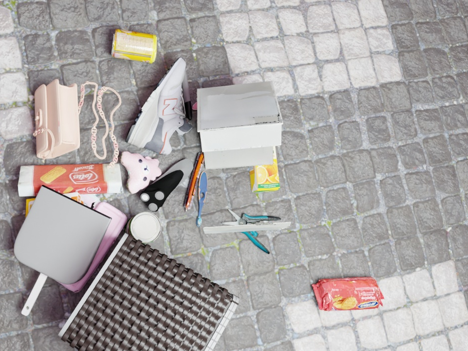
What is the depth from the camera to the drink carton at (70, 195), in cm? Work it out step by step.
Opposite edges: (25, 208), (80, 194)
Physical size across the view ≈ 12.2 cm
Size in pixels = √((80 − 25)² + (208 − 194)²) = 57 px
Focal length ≈ 460 px
Distance from the camera = focal length × physical size ÷ size in pixels = 460 × 12.2 ÷ 57 = 98.5 cm
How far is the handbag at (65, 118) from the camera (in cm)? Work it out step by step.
Opposite edges: (34, 103), (121, 103)
Physical size across the view ≈ 19.9 cm
Size in pixels = 121 − 34 = 87 px
Distance from the camera = focal length × physical size ÷ size in pixels = 460 × 19.9 ÷ 87 = 105.2 cm
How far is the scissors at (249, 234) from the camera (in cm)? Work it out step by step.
Opposite edges: (227, 209), (269, 253)
Physical size across the view ≈ 14.7 cm
Size in pixels = √((269 − 227)² + (253 − 209)²) = 61 px
Distance from the camera = focal length × physical size ÷ size in pixels = 460 × 14.7 ÷ 61 = 110.9 cm
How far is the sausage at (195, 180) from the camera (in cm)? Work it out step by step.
Opposite edges: (202, 152), (185, 210)
Physical size across the view ≈ 14.6 cm
Size in pixels = √((202 − 185)² + (210 − 152)²) = 60 px
Distance from the camera = focal length × physical size ÷ size in pixels = 460 × 14.6 ÷ 60 = 111.9 cm
